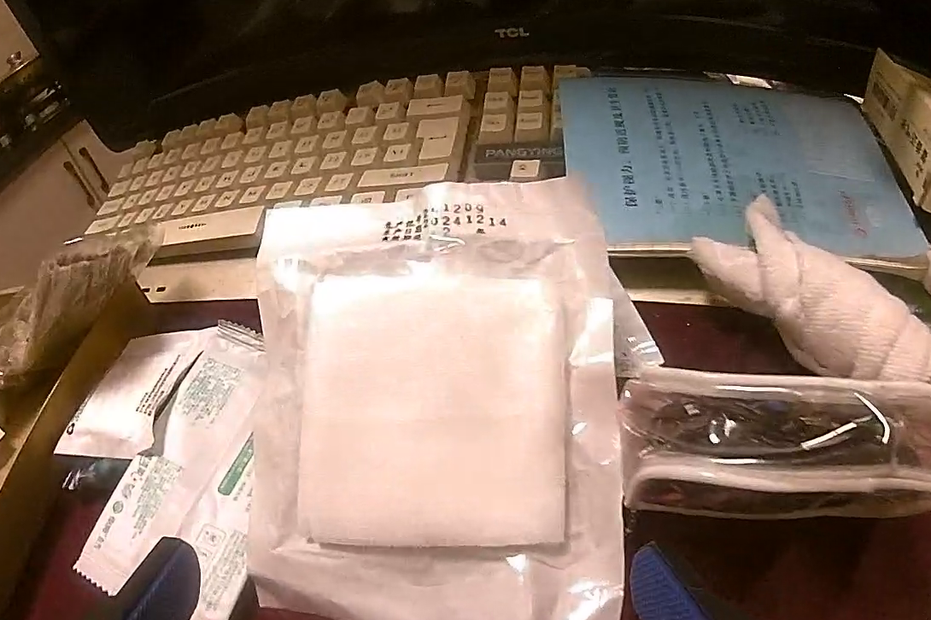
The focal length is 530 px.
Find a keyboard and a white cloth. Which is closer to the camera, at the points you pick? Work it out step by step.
Keyboard: pixel (211, 179), depth ~ 30.1 cm
White cloth: pixel (434, 380), depth ~ 14.7 cm
Comparison: 14.7 < 30.1
Answer: white cloth
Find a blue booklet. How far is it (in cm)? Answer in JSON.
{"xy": [671, 160], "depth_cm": 19.4}
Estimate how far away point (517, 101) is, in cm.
25.7
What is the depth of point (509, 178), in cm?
22.9
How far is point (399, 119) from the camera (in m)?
0.272
